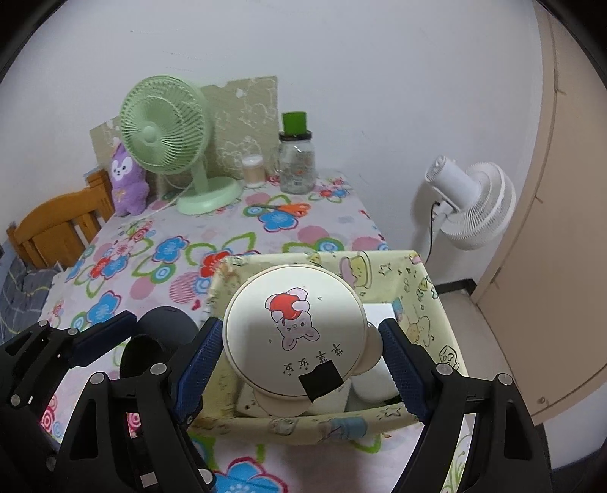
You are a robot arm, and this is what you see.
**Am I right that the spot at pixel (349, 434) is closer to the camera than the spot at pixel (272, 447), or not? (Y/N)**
Y

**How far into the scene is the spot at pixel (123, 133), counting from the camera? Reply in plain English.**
That's 32.5 cm.

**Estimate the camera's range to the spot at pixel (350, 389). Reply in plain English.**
19.0 cm from the camera.

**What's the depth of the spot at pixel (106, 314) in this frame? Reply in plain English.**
The spot at pixel (106, 314) sits about 27.7 cm away.

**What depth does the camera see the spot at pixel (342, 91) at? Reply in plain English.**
Roughly 48.0 cm from the viewpoint.

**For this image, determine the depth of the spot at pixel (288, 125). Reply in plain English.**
42.5 cm, roughly.

